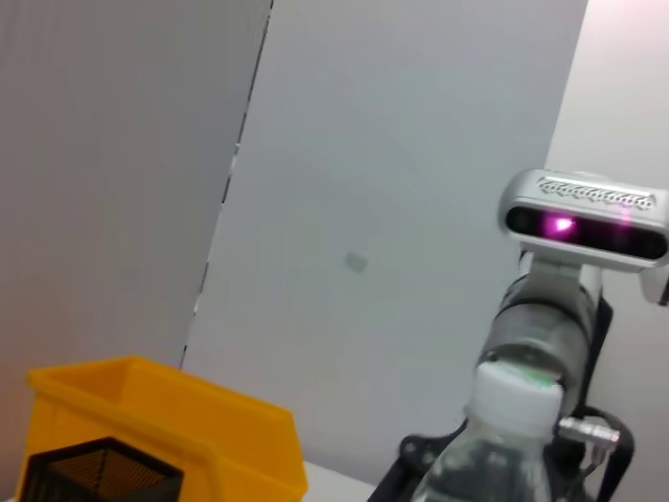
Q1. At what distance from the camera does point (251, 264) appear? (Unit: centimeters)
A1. 85.5 centimeters

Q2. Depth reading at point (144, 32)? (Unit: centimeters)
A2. 61.8 centimeters

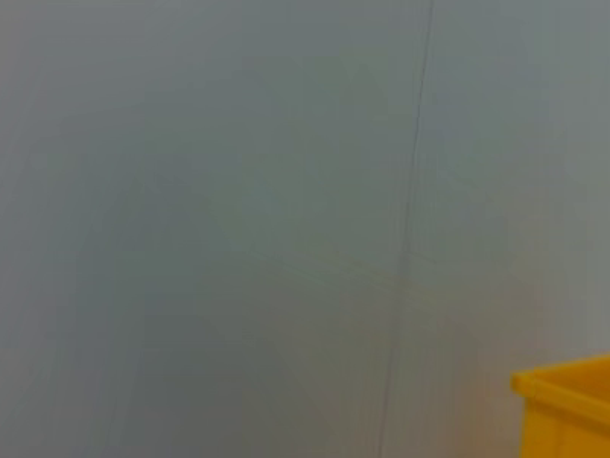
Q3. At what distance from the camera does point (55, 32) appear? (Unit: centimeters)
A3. 38.0 centimeters

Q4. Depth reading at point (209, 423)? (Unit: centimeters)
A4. 47.6 centimeters

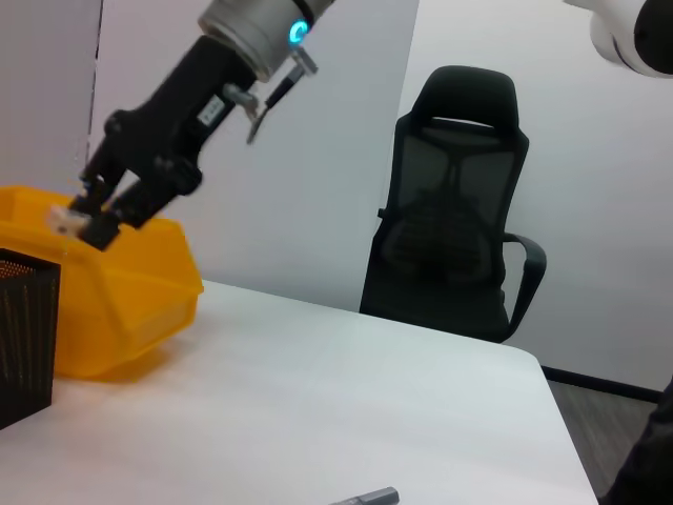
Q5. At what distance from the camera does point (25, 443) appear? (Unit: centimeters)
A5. 43.2 centimeters

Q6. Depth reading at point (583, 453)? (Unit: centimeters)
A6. 228.5 centimeters

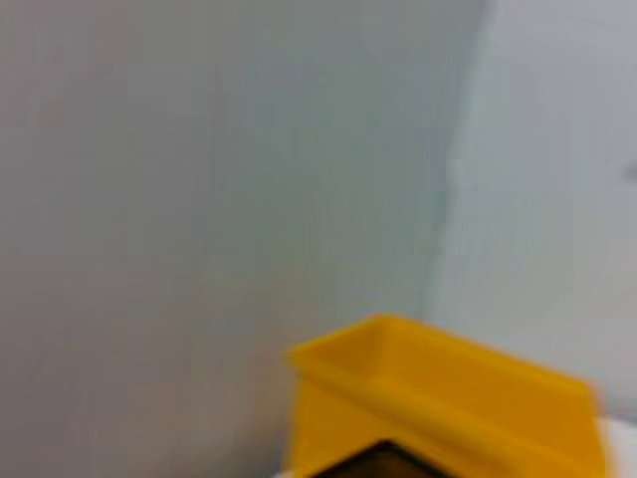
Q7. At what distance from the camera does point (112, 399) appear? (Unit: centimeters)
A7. 41.7 centimeters

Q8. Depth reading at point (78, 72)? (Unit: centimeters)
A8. 33.4 centimeters

